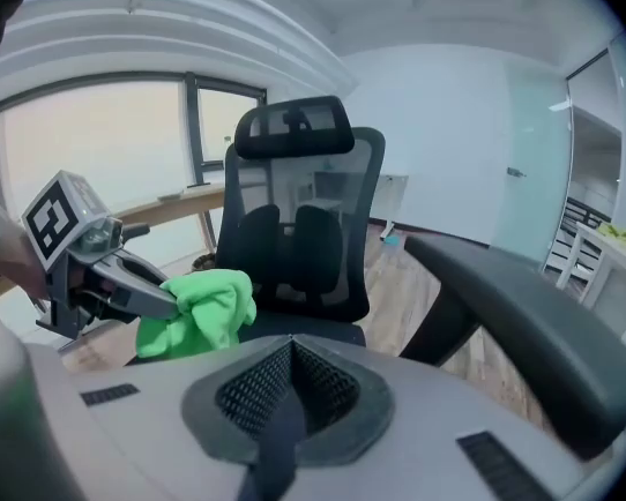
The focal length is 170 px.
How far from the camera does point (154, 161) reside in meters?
0.976

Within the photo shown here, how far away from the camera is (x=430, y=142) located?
5.530 ft

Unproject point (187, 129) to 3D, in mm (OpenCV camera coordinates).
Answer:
(-1052, -1061, 1086)

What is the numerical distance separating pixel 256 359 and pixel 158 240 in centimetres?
181.2

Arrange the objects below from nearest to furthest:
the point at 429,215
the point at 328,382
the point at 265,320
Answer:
the point at 328,382
the point at 265,320
the point at 429,215

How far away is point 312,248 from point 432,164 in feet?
7.197

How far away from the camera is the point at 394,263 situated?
59.97 inches

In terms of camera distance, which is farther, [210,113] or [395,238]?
[395,238]

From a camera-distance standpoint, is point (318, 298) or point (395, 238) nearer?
point (318, 298)

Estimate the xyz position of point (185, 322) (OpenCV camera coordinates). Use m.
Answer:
(-0.145, 0.084, 0.159)

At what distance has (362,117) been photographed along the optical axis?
1993mm

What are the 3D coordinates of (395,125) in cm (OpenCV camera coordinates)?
(106.5, -155.1, 182.0)

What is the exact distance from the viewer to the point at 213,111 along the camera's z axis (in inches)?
47.66

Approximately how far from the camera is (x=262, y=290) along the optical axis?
1.736 ft

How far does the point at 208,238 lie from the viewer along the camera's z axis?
5.236 feet

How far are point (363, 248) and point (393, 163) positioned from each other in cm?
213.5

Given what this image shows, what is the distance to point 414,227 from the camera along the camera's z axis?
217.7 cm

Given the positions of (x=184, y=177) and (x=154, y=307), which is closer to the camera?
(x=154, y=307)

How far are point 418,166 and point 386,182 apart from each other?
18.28 inches

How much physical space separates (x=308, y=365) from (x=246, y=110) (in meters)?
2.240

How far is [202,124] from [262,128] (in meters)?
1.364

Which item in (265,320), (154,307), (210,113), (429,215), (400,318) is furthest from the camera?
(429,215)

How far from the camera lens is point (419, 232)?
215.6 cm
